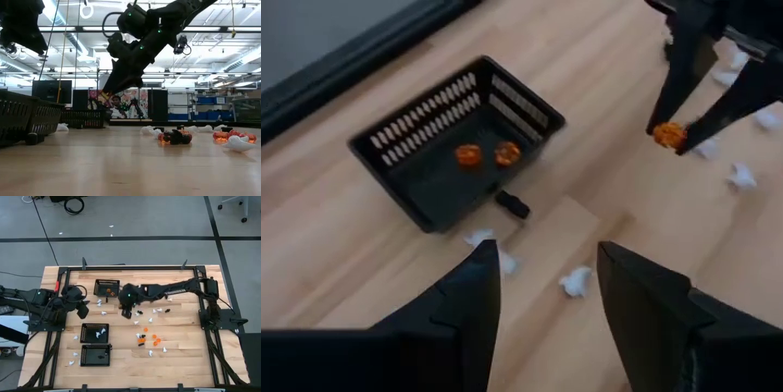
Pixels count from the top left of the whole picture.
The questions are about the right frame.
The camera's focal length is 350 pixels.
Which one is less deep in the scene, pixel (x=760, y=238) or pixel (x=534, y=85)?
Weighing pixel (x=760, y=238) against pixel (x=534, y=85) for camera distance, the nearer is pixel (x=760, y=238).
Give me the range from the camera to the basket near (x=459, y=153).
The camera depth at the basket near (x=459, y=153) is 343mm.
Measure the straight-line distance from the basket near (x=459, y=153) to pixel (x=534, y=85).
The actual distance between the basket near (x=459, y=153) and pixel (x=534, y=85) is close to 127mm.
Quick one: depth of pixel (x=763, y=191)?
Pixel (x=763, y=191) appears at a camera distance of 353mm.
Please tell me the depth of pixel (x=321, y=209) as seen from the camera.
Relative to the camera, pixel (x=321, y=209) sits at a depth of 321mm.
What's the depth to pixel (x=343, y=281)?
Pixel (x=343, y=281) appears at a camera distance of 294mm.
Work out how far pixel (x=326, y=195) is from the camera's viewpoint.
The camera depth at pixel (x=326, y=195) is 328mm.
